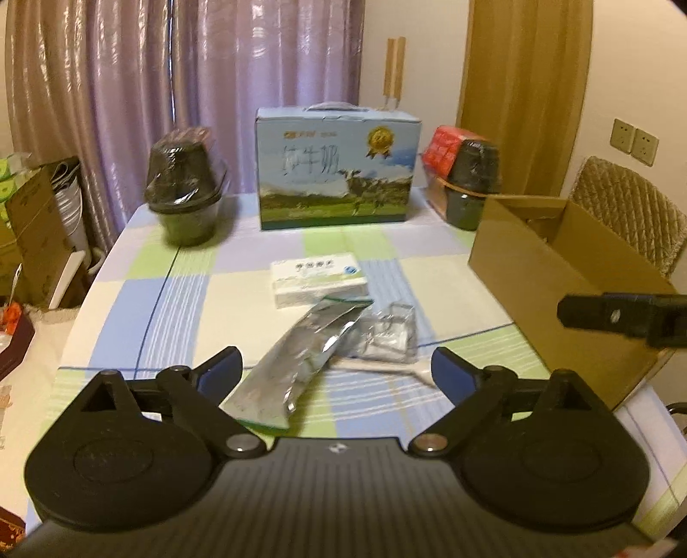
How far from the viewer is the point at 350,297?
0.421 metres

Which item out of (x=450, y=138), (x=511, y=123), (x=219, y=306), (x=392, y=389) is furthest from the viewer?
(x=511, y=123)

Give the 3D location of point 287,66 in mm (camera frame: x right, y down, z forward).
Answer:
(-213, -866, 1129)

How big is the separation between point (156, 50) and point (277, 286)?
126.5cm

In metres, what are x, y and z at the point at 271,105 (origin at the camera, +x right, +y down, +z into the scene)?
(-0.285, -0.715, 1.216)

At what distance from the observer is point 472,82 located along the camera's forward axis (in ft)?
1.990

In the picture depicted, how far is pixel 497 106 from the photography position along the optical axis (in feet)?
2.144

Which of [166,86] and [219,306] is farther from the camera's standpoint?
[166,86]

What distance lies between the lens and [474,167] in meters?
0.515

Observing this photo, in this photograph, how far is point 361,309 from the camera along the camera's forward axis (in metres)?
0.343

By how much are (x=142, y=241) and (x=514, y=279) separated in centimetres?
60.6

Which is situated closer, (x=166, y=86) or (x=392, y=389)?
(x=392, y=389)

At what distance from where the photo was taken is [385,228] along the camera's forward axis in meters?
0.577

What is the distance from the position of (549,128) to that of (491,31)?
1.178ft

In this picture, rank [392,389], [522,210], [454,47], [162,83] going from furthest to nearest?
[162,83] > [454,47] > [522,210] > [392,389]

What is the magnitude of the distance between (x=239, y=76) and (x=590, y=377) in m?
1.462

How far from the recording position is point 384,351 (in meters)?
0.330

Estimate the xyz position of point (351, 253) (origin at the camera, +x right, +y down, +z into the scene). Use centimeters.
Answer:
(2.2, -3.3, 50.9)

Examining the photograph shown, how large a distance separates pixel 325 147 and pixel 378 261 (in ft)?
0.648

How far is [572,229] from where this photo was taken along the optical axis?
464mm

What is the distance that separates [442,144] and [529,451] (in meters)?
0.610

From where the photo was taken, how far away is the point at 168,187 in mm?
408

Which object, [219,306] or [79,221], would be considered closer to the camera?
[219,306]
